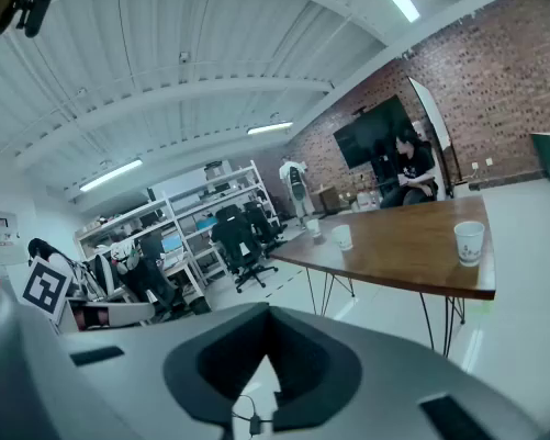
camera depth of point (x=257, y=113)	3.28 m
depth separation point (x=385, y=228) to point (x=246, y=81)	1.35 m
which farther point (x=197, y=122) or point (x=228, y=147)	Point (x=228, y=147)
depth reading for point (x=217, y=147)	3.66 m
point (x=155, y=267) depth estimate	1.62 m
